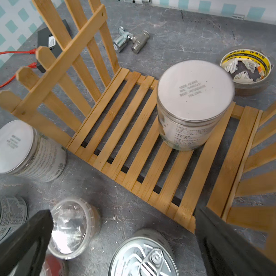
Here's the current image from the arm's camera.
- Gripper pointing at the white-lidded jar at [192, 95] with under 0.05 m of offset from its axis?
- nope
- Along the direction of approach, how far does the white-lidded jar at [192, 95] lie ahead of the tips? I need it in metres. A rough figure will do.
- 0.12 m
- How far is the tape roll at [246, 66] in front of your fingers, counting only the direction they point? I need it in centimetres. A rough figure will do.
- 27 cm
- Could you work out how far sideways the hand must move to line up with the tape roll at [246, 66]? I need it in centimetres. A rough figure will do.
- right 24 cm
